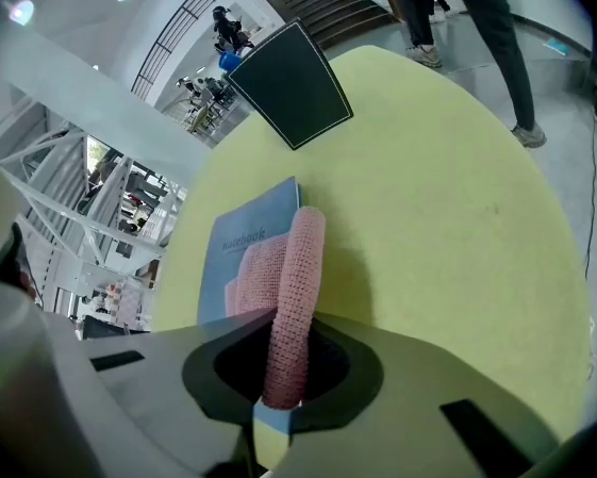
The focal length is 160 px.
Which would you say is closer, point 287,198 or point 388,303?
point 388,303

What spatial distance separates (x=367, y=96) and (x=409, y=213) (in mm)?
158

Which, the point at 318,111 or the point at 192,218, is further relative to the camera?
the point at 192,218

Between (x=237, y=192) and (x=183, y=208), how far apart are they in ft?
0.94

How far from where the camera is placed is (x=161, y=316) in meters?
0.25

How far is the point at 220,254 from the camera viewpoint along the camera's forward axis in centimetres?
17.4

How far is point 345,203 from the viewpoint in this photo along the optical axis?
12.0 centimetres

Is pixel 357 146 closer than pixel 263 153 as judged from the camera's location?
Yes

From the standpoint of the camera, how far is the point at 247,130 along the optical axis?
30.7 cm

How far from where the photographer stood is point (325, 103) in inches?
5.13

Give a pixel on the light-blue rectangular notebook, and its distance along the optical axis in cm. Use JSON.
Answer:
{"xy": [249, 234], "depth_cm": 15.6}

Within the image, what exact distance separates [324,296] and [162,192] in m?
3.80

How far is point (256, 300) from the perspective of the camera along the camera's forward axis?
0.11 metres

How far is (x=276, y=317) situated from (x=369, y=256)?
0.07 metres

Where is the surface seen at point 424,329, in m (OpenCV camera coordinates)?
(0.066, 0.048, 0.068)

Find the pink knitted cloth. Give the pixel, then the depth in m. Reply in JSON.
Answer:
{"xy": [293, 282], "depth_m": 0.090}

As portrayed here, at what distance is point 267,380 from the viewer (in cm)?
7.6

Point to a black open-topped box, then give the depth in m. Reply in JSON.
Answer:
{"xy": [288, 82], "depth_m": 0.109}

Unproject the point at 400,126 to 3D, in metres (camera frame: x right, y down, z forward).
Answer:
(0.090, -0.096, 0.110)

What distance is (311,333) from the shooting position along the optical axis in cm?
8.3
